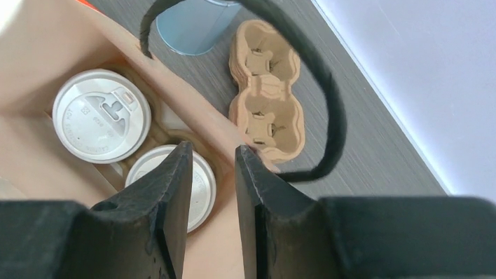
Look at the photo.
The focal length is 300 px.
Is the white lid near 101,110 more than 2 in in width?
yes
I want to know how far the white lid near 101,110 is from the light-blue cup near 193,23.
0.187 m
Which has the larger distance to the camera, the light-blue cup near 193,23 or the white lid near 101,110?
the light-blue cup
